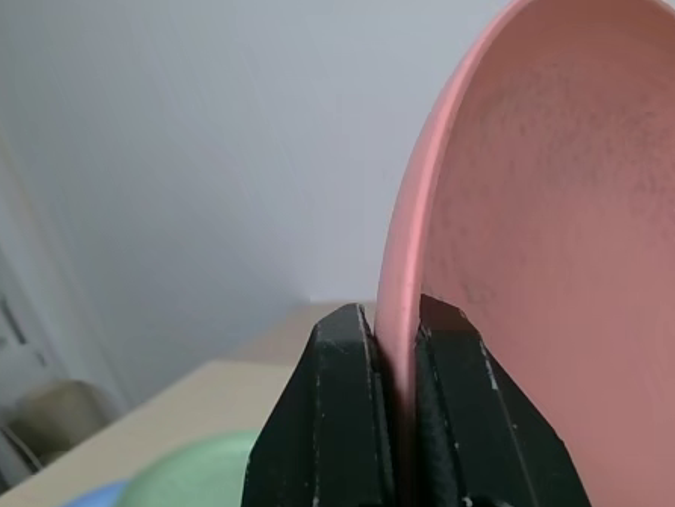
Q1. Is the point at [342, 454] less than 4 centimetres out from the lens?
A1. Nope

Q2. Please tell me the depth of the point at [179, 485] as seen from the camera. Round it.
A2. Approx. 54 centimetres

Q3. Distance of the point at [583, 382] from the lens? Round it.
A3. Approx. 13 centimetres

